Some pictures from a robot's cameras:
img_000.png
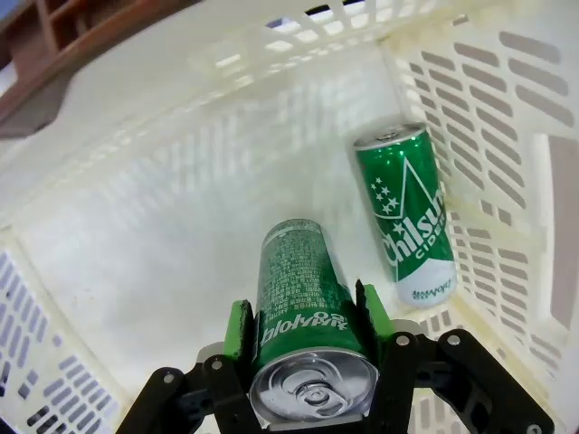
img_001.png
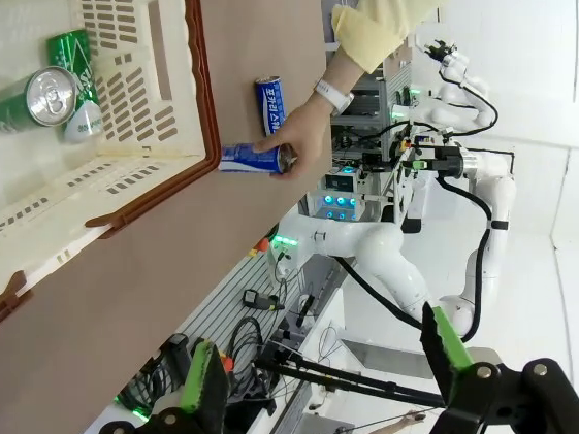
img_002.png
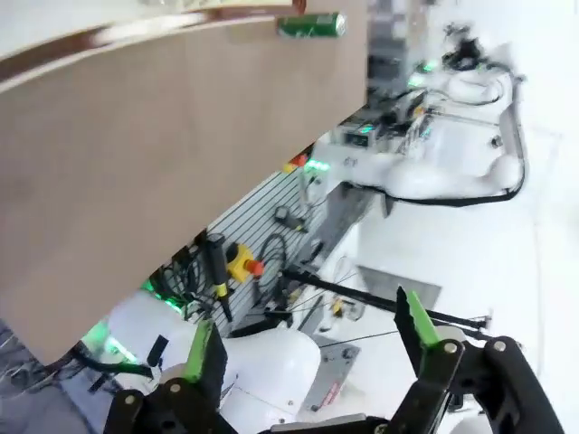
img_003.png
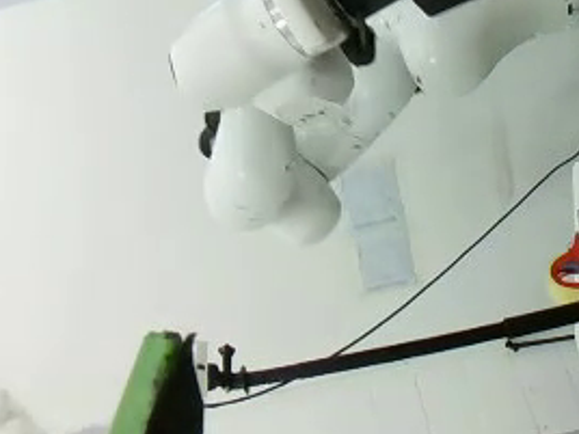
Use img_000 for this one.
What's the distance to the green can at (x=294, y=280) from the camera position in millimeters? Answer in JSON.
{"value_mm": 154}

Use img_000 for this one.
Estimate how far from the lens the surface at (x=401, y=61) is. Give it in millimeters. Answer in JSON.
{"value_mm": 198}

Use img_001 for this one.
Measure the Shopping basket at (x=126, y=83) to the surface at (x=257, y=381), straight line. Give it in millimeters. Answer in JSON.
{"value_mm": 1028}

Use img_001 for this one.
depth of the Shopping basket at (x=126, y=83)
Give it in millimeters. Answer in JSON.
{"value_mm": 374}

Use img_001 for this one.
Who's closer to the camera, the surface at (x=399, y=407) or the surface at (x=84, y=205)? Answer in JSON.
{"value": "surface at (x=84, y=205)"}

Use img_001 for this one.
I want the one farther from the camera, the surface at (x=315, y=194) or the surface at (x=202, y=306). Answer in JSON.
{"value": "surface at (x=315, y=194)"}

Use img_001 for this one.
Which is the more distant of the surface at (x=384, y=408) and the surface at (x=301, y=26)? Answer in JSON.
{"value": "surface at (x=384, y=408)"}

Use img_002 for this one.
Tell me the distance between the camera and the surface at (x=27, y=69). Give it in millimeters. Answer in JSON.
{"value_mm": 111}

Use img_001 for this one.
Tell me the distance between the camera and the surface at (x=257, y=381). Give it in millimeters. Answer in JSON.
{"value_mm": 1135}

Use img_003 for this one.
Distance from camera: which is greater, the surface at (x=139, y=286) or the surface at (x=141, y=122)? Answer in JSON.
{"value": "surface at (x=139, y=286)"}

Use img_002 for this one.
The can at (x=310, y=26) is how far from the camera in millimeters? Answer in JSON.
{"value_mm": 542}

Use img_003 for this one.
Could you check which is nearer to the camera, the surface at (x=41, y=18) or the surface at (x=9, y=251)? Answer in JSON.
{"value": "surface at (x=41, y=18)"}

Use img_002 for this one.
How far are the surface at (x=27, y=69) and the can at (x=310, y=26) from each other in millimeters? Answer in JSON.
{"value_mm": 548}

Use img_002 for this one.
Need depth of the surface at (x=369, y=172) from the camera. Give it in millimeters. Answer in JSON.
{"value_mm": 1051}

